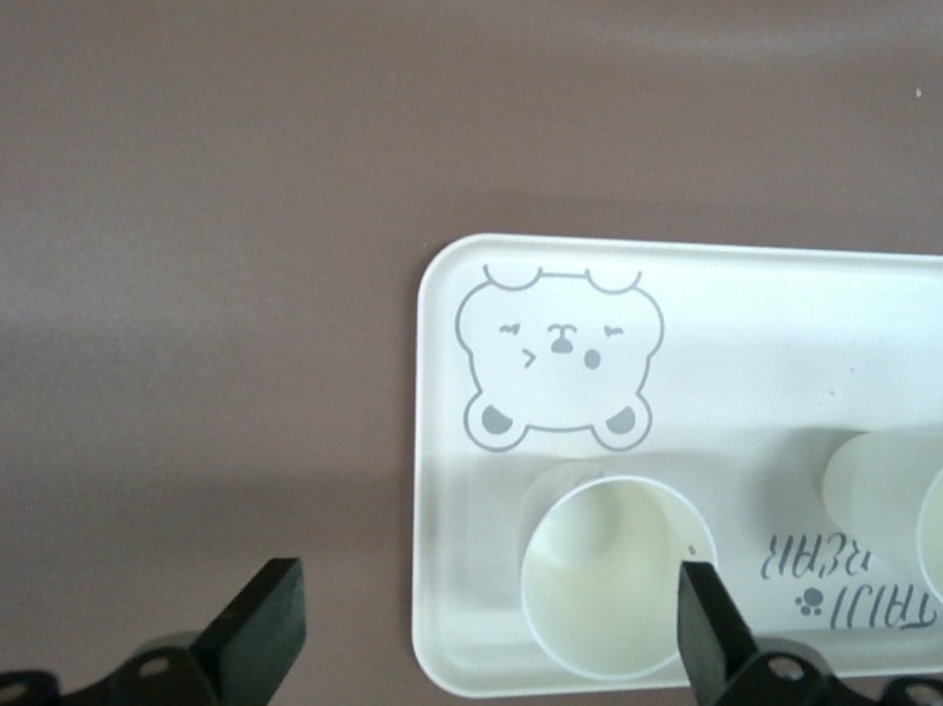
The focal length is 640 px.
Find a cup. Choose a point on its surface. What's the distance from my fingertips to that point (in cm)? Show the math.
Where the fingertips would meet: pixel (490, 595), depth ≈ 16.4 cm
Cup: pixel (608, 537), depth ≈ 31.8 cm
Ahead = object depth - fingertip depth = 31.8 - 16.4 = 15.4 cm
Right of the fingertips ≈ 4.9 cm
Down from the fingertips ≈ 2.9 cm
Straight-line distance = √(ahead² + right² + down²) = √(15.4² + 4.9² + 2.9²) = 16.4 cm
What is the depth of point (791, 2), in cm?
32.6
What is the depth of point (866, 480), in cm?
29.8
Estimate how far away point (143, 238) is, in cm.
28.9
